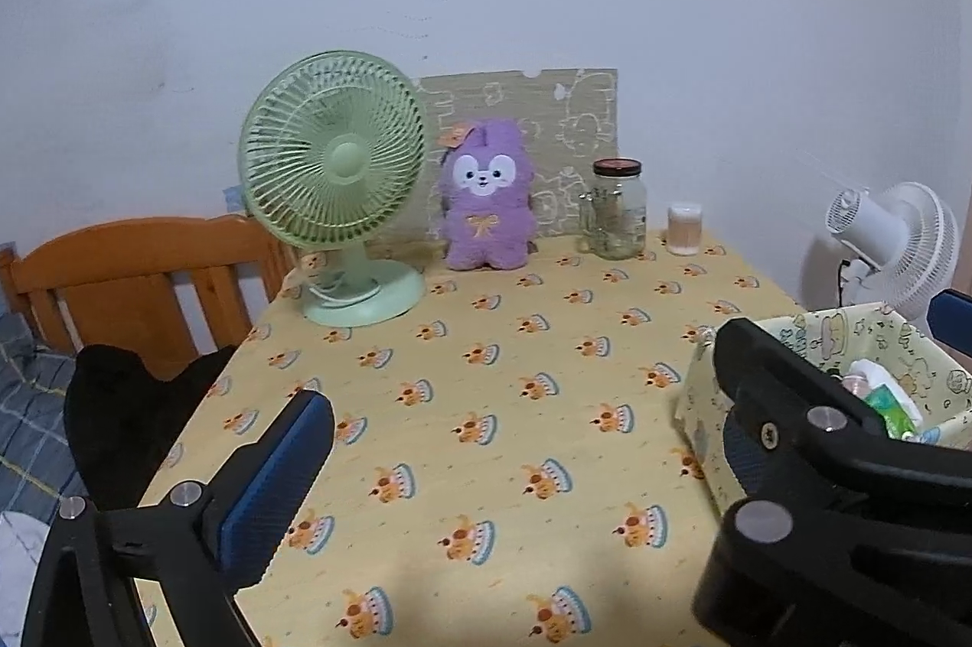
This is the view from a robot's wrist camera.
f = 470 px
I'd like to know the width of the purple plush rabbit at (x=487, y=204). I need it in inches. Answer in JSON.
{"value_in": 4.6}

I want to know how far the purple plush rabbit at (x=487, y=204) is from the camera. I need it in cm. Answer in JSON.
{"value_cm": 65.4}

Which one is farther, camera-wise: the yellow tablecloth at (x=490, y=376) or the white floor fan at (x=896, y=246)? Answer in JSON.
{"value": "white floor fan"}

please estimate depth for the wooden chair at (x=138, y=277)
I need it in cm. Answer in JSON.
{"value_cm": 69.1}

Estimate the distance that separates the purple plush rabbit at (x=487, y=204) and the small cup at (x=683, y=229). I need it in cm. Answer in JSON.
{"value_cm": 29.5}

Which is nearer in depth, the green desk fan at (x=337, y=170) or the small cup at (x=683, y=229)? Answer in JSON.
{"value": "green desk fan"}

